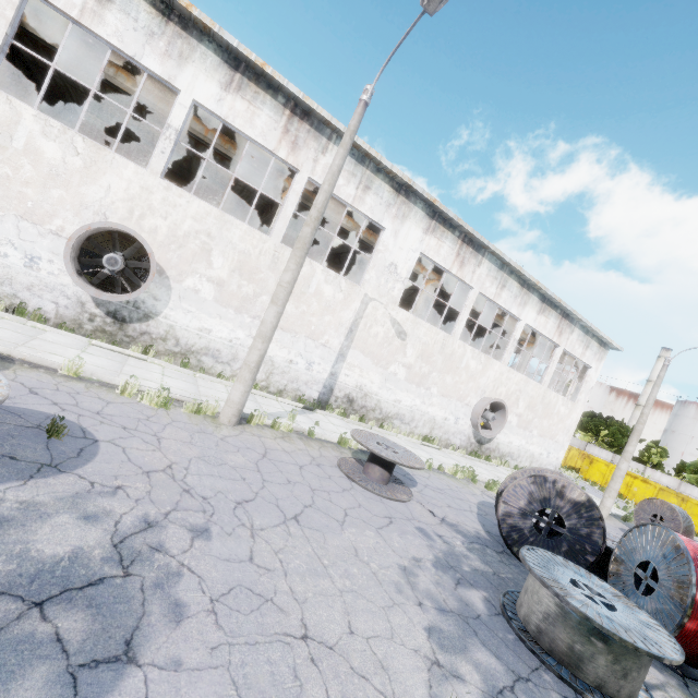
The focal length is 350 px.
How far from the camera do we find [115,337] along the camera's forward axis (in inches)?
432

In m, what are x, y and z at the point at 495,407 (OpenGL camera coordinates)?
(8.26, -3.29, -19.66)

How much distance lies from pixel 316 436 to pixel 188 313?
601cm

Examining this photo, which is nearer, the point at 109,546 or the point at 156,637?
the point at 156,637

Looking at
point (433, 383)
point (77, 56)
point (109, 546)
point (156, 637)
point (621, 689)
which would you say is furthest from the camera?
point (433, 383)

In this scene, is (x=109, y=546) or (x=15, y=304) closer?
(x=109, y=546)

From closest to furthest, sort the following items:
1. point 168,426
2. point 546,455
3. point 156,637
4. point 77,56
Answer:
point 156,637
point 168,426
point 77,56
point 546,455

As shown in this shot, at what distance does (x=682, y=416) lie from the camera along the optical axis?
2313 inches

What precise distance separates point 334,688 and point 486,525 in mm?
7322

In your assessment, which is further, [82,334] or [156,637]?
[82,334]

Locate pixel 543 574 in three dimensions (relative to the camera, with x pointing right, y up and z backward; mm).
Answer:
(2907, -3363, -5211)

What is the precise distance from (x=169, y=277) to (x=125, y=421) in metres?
6.35

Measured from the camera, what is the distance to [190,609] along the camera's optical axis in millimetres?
3287

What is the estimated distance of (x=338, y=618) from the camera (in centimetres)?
393

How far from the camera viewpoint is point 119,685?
2.48 meters

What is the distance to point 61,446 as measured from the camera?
193 inches

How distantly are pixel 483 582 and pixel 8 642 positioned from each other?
20.8 feet

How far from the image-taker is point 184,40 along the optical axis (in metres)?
10.3

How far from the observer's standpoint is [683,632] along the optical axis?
18.6 ft

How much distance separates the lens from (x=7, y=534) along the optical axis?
3.25 metres

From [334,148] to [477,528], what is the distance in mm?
13098

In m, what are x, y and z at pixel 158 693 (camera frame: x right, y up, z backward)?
(-1.38, -2.50, -2.54)

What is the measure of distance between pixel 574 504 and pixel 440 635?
4.83 meters
